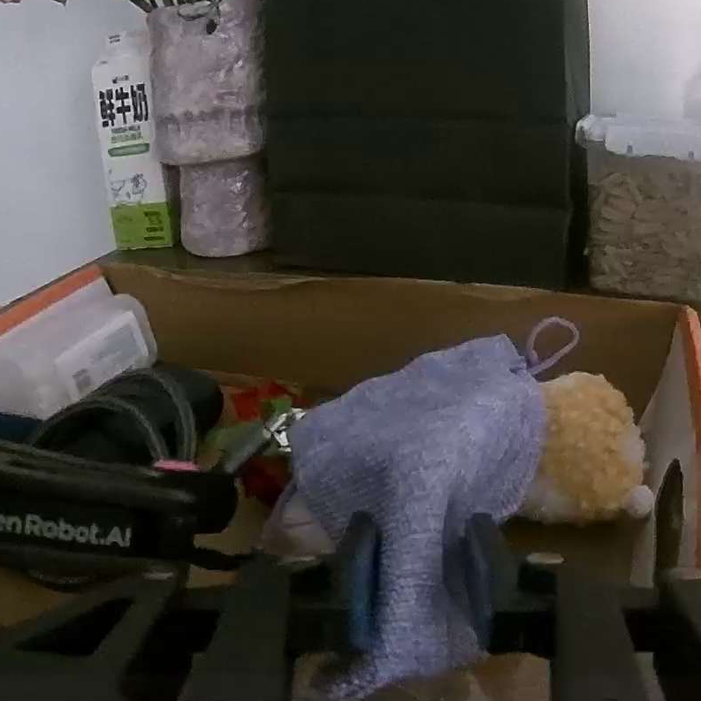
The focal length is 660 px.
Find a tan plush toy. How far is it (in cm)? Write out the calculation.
Location: (588, 451)
Edges: (583, 525), (606, 379)
Size in the image = sqrt((606 - 583)**2 + (525 - 379)**2) = 148 px
Physical size ~ 5.6 cm
Distance from the camera = focal length * physical size / size in the image = 660 * 5.6 / 148 = 25.0 cm
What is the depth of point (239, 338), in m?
0.351
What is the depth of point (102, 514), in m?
0.122
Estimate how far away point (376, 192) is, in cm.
50.9
